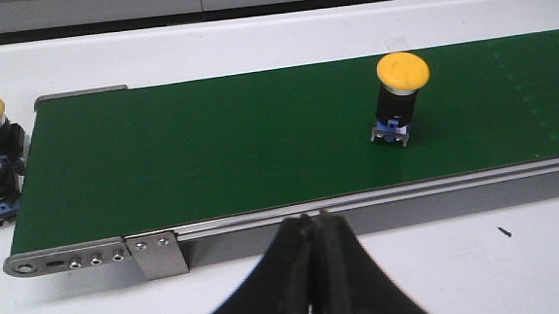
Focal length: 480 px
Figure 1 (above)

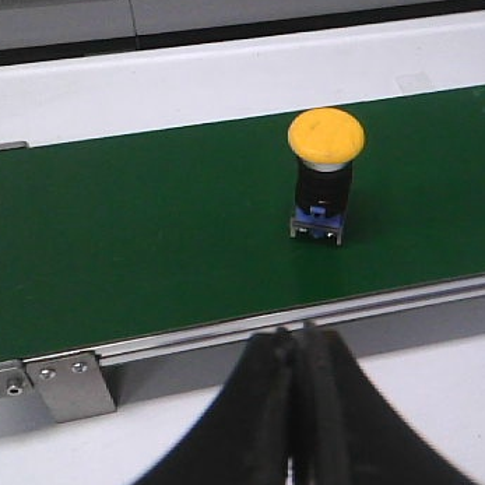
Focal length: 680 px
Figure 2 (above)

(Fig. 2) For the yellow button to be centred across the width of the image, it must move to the left.
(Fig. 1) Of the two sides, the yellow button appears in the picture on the right.
